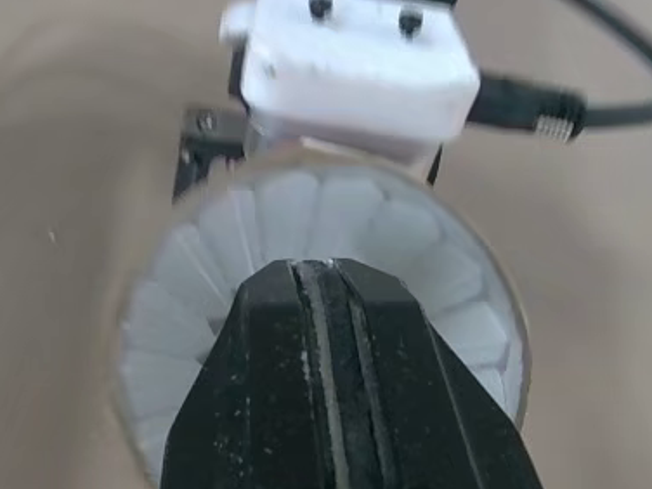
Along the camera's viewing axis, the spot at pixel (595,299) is 29.2 cm out.
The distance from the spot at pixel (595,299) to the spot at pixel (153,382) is 23.2 cm.
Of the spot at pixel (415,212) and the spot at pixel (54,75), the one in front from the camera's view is the spot at pixel (415,212).
